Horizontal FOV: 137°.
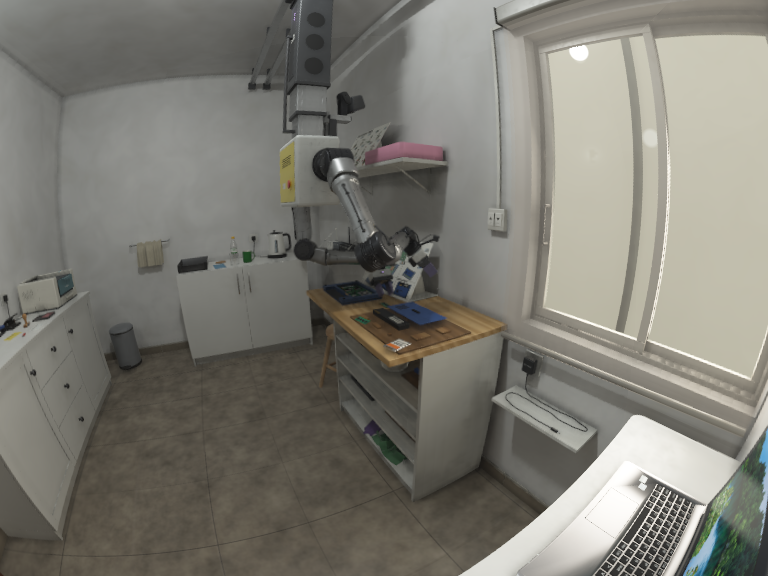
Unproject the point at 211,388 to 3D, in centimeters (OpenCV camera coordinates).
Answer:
(-128.1, 74.7, 206.7)

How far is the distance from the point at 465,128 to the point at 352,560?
1.830 metres

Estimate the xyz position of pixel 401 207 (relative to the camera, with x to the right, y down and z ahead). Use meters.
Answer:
(0.098, -0.453, 1.765)

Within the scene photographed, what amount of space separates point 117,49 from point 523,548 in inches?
121.81

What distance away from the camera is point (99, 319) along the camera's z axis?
215.8cm

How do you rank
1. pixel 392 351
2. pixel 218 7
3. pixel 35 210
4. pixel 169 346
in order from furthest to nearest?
pixel 169 346, pixel 35 210, pixel 218 7, pixel 392 351

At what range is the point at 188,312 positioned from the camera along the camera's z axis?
7.312 feet

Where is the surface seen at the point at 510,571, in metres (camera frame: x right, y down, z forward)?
(0.197, 0.440, 0.332)

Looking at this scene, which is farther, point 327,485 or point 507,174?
point 327,485

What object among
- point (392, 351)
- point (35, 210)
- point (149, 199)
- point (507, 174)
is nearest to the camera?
point (392, 351)

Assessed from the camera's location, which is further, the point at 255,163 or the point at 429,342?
the point at 255,163

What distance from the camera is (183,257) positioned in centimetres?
249.7

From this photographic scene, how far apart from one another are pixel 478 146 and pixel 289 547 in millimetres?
1817

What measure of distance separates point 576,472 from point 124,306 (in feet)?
11.311

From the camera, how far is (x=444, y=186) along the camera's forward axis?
1.421 meters

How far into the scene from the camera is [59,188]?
1701mm

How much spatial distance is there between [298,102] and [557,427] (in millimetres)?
1534

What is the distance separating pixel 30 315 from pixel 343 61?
2.992 meters

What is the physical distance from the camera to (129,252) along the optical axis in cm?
221.9

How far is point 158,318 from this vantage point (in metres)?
2.477

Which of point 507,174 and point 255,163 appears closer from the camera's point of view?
point 507,174

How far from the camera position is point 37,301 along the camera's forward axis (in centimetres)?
119.1

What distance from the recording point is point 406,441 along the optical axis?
1.306 m
